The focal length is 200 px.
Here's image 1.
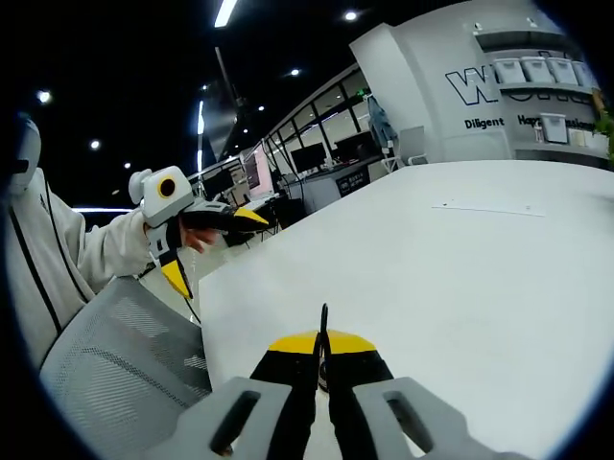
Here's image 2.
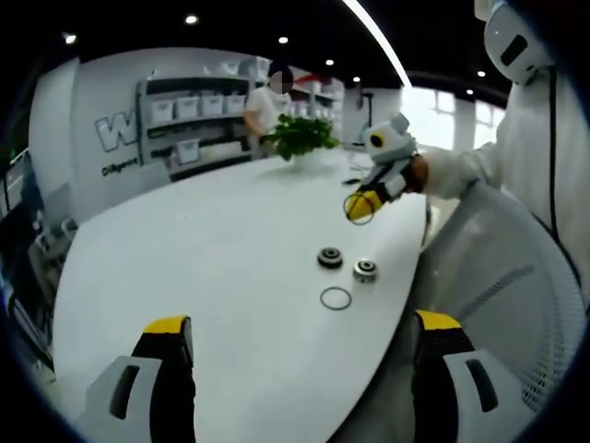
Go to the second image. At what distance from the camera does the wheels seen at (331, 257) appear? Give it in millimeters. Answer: Close to 322 mm.
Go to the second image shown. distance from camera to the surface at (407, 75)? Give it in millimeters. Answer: 3174 mm from the camera.
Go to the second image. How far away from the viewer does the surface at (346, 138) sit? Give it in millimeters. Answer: The depth is 5021 mm.
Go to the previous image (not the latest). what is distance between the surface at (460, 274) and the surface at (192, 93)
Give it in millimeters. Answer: Close to 3557 mm.
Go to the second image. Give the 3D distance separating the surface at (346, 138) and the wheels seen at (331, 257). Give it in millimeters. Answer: About 5474 mm, straight-line.
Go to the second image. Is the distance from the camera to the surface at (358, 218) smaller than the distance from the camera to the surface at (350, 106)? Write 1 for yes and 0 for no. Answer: 1
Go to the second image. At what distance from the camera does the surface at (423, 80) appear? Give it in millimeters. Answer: About 3248 mm from the camera.
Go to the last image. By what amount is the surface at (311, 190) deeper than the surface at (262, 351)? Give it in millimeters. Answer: Roughly 508 mm.
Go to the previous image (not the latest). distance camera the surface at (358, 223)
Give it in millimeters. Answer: 521 mm or so.
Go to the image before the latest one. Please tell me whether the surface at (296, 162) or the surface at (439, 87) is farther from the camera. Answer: The surface at (296, 162) is more distant.
